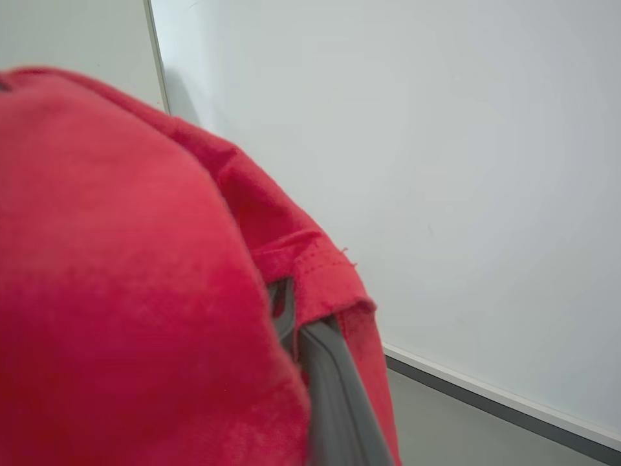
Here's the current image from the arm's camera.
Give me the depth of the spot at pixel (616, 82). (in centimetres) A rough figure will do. 39 cm
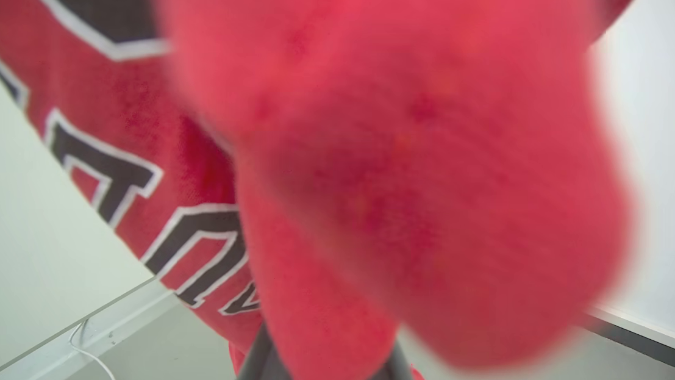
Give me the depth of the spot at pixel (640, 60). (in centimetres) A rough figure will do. 40 cm
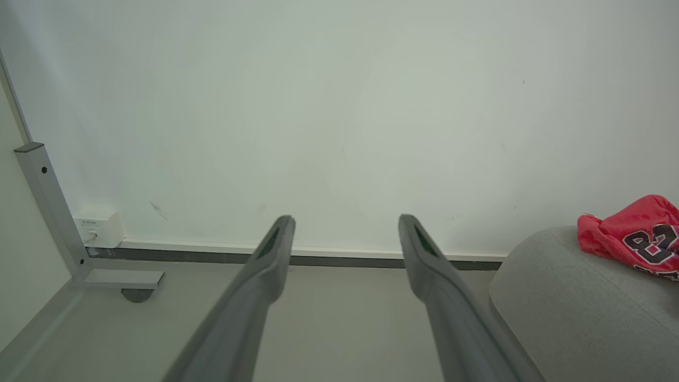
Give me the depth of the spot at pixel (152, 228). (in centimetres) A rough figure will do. 69 cm
